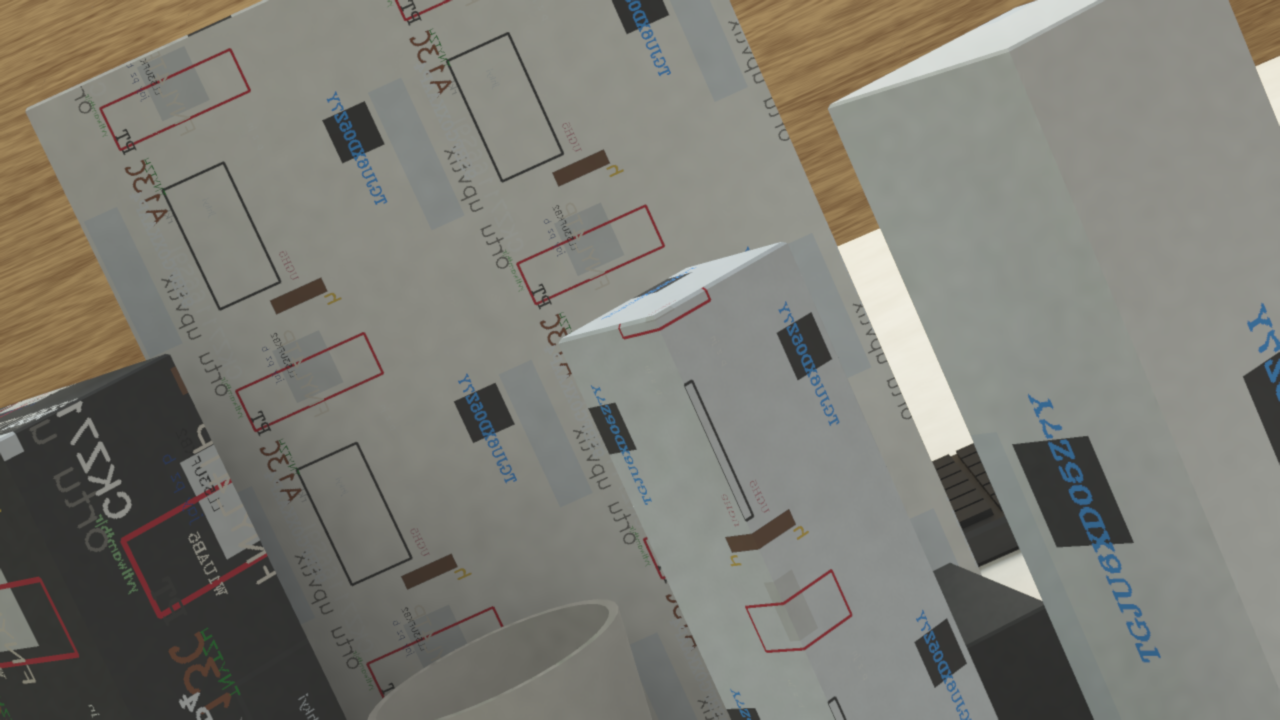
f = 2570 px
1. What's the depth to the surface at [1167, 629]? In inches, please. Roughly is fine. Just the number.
25
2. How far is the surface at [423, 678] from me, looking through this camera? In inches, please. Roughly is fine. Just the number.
31
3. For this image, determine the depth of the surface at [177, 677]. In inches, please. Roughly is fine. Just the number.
29
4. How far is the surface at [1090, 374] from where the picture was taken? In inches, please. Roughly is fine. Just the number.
24
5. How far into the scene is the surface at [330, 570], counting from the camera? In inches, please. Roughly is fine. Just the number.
32
